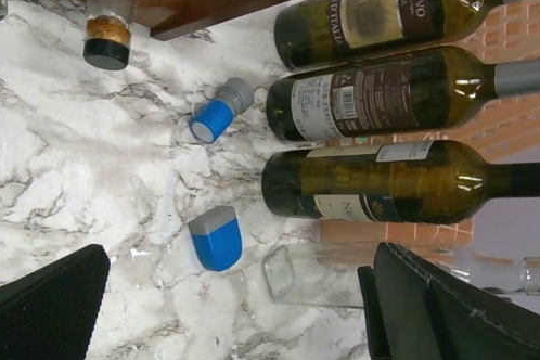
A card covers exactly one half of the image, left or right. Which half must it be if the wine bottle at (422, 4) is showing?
left
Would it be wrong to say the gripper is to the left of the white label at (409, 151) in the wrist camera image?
no
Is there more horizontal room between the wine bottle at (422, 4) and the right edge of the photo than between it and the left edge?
no
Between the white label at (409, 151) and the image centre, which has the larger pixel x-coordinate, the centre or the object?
the object
